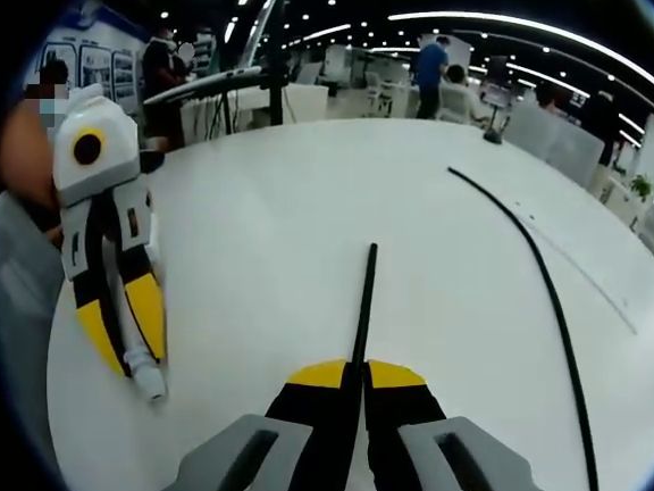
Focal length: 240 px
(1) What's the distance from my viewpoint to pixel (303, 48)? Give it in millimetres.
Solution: Around 4093 mm.
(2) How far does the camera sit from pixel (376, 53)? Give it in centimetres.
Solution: Looks like 435.9 cm.
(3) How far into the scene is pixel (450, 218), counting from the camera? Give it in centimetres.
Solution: The camera is 24.0 cm from pixel (450, 218).
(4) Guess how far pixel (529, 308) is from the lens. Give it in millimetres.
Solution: The camera is 145 mm from pixel (529, 308).
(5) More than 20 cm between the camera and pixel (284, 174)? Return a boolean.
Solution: True
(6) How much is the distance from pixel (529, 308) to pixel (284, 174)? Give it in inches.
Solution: Estimated: 12.6 in.
